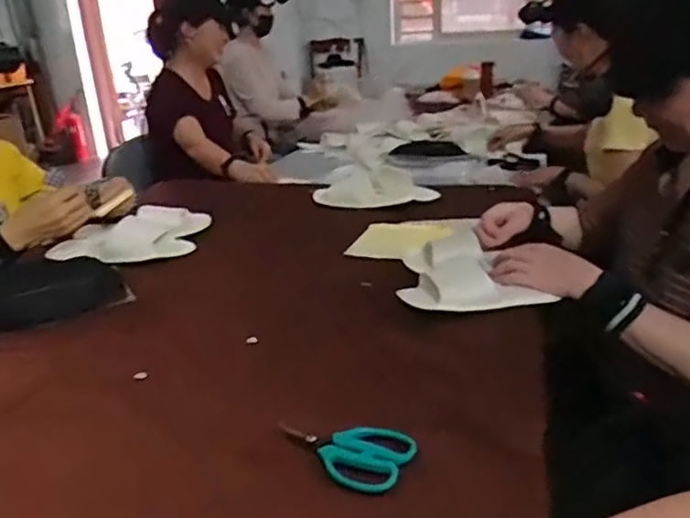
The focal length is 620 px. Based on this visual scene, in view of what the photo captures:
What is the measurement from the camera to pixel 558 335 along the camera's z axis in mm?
909

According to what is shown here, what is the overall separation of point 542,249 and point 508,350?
7.74 inches

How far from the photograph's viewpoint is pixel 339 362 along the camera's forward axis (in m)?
0.761

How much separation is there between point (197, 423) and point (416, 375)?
0.246 meters

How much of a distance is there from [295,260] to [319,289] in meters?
0.134

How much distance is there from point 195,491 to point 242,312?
0.376m

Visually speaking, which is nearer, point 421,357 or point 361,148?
point 421,357

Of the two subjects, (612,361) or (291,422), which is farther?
(612,361)

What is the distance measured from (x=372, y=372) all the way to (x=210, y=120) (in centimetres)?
168.1

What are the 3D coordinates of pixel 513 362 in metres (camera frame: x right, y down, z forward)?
(0.201, 0.124, 0.741)

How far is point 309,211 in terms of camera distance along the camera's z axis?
1.338 metres

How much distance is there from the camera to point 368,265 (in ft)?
3.379

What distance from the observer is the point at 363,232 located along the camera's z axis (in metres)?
1.181

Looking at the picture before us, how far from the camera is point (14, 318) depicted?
933mm

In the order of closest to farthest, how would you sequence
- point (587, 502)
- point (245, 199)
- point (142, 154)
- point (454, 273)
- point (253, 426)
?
1. point (253, 426)
2. point (454, 273)
3. point (587, 502)
4. point (245, 199)
5. point (142, 154)

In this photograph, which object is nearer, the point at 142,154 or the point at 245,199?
the point at 245,199

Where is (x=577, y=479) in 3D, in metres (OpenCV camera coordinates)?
(0.370, 0.350, 0.988)

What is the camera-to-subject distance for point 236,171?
1.797m

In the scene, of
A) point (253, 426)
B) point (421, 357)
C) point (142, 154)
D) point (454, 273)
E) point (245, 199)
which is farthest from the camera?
point (142, 154)

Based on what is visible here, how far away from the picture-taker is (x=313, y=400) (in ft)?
2.278

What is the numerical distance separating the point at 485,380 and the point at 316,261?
1.564ft

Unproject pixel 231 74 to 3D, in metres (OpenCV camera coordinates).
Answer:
(-0.470, -0.766, 2.584)

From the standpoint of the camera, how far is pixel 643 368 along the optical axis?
0.861 metres
